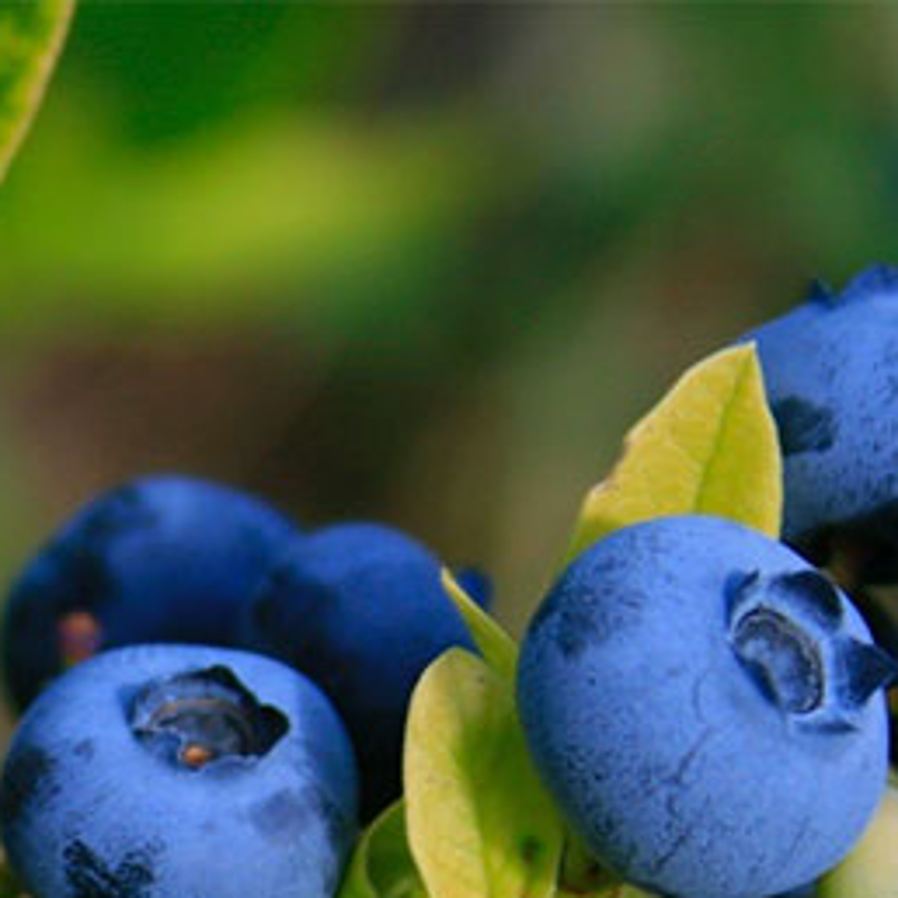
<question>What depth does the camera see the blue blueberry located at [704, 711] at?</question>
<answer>14.6 centimeters</answer>
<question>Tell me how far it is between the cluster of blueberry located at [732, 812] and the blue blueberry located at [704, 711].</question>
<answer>0.4 centimeters</answer>
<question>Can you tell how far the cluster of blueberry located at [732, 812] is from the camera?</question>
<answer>14.7 centimeters</answer>
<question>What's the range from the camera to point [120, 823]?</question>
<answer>15.5 centimeters</answer>
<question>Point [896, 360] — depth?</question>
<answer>16.5 centimeters</answer>
